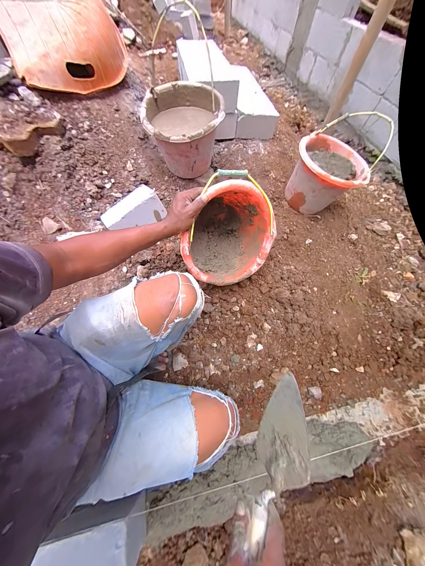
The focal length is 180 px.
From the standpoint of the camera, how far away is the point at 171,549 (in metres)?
0.499

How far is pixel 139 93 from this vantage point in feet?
2.777

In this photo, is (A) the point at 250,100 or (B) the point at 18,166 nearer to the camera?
(B) the point at 18,166

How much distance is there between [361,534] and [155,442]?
23.10 inches

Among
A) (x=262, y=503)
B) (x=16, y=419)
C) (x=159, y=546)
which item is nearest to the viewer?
(x=16, y=419)

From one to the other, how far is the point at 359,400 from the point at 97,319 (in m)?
0.953

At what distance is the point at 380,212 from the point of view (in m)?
1.148

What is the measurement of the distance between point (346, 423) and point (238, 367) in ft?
1.419

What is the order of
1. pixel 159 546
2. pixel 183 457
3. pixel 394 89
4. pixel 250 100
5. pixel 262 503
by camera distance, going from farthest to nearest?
pixel 394 89, pixel 250 100, pixel 159 546, pixel 183 457, pixel 262 503

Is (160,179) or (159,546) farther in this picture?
(160,179)

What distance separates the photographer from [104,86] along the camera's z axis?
0.693 m

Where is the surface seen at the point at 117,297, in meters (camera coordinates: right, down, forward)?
(-0.195, 0.030, 0.368)

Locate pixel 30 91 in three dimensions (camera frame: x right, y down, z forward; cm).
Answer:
(-63.5, -67.1, 62.4)

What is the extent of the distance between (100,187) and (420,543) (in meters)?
1.424

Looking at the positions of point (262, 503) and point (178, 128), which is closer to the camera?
point (262, 503)

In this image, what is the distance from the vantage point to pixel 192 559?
0.486 metres

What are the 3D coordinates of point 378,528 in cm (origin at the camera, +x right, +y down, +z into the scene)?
(42.0, 62.0, 45.1)

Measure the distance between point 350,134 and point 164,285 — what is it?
7.596ft

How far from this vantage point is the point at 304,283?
725mm

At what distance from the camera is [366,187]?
4.127 ft

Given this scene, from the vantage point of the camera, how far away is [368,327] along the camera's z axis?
0.779 m

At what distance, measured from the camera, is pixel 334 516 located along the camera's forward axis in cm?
48.9

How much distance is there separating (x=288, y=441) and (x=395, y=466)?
638mm
